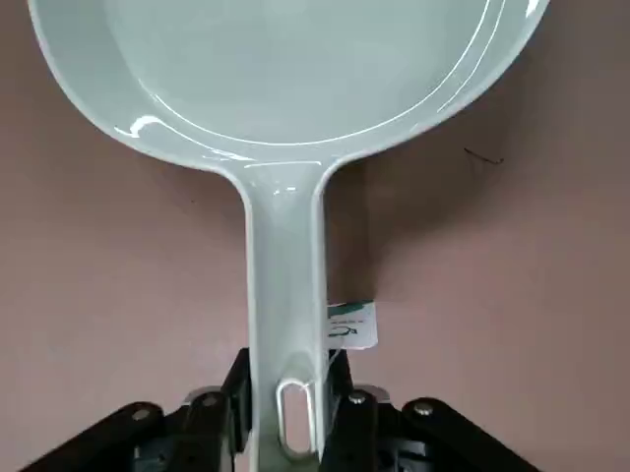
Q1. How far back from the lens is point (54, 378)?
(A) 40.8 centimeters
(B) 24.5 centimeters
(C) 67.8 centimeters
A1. B

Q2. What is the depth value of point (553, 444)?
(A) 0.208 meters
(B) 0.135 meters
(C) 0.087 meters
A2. A

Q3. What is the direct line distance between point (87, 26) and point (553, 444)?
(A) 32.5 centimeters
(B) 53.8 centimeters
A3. A

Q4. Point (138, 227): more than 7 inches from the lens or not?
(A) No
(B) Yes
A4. B

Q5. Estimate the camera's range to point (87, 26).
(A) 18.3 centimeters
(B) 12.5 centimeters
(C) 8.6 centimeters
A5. A

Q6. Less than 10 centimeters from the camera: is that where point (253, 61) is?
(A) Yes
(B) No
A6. B

